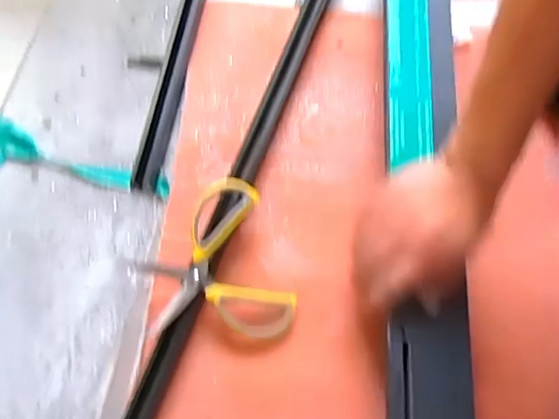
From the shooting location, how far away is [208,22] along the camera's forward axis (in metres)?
0.563

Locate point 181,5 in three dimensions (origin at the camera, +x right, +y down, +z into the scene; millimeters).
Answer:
(-124, -256, 581)

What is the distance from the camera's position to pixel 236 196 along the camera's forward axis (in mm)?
454

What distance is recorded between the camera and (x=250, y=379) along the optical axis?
1.412 ft

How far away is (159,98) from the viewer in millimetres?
543

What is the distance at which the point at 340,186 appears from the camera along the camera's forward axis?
19.58 inches

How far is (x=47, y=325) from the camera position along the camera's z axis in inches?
18.28

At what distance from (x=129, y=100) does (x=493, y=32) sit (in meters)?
0.391

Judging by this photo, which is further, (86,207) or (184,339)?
(86,207)

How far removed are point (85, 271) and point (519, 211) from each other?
0.463 m

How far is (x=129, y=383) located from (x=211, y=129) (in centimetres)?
27.5

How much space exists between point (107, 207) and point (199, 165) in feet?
0.360

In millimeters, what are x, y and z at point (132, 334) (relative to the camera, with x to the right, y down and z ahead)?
(-145, 124, 457)

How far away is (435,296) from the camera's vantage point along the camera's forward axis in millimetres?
384

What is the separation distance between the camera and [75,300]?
47.3cm

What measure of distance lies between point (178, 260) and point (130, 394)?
0.133m

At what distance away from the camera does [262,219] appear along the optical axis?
0.476m

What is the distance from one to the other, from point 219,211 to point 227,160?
0.077 m

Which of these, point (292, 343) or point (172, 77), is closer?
point (292, 343)

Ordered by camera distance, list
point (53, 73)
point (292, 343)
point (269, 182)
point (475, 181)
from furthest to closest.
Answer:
1. point (53, 73)
2. point (269, 182)
3. point (292, 343)
4. point (475, 181)

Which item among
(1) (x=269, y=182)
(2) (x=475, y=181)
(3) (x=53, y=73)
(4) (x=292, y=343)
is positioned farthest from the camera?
(3) (x=53, y=73)

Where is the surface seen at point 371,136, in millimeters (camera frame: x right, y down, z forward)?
(102, -81, 517)

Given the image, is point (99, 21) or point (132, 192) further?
point (99, 21)
